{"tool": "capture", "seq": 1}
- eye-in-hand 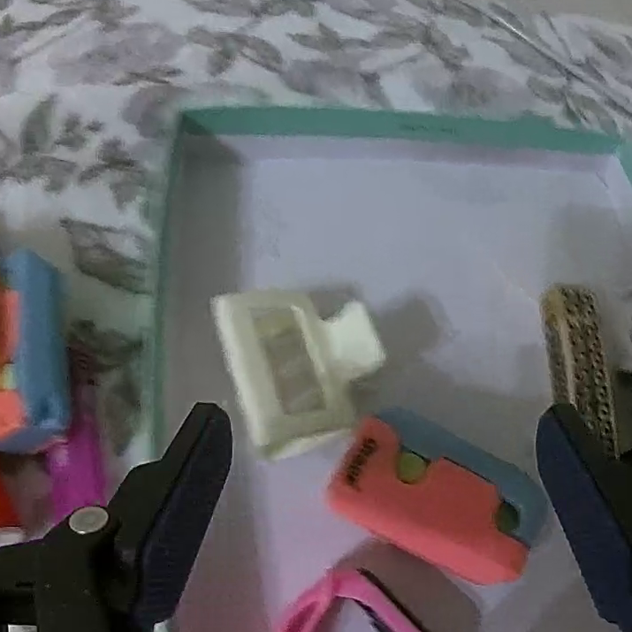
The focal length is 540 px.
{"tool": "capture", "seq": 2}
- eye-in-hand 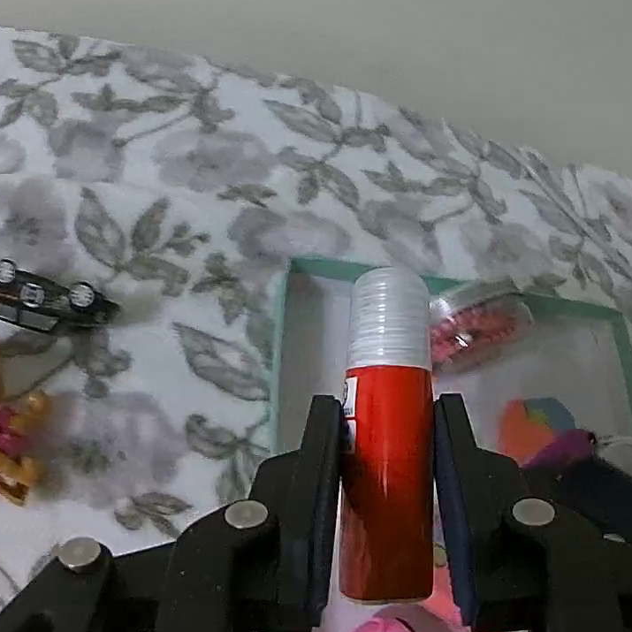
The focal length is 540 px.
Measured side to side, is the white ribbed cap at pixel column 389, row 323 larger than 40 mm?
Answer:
No
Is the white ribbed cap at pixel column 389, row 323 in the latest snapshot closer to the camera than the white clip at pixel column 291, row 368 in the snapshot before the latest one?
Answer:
Yes
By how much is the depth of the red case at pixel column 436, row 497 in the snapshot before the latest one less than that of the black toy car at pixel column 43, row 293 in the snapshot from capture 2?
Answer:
60 mm
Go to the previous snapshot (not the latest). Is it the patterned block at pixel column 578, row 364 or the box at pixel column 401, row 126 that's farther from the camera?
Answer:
The box
